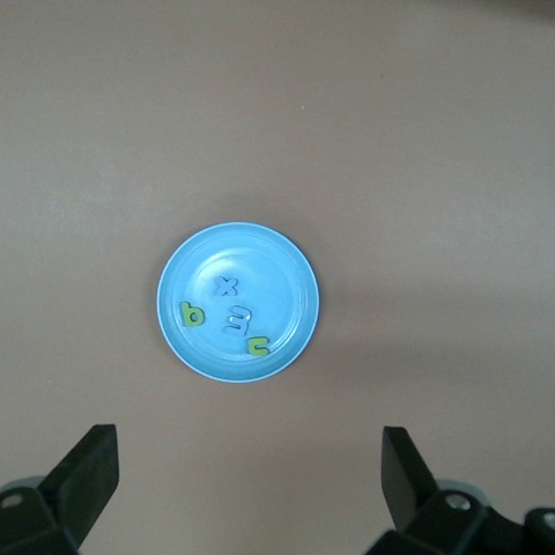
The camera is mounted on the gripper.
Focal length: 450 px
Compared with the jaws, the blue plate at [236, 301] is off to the left.
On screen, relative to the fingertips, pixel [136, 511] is lower.
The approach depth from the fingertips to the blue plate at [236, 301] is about 41.2 centimetres.
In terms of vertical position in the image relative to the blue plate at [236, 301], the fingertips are further down.
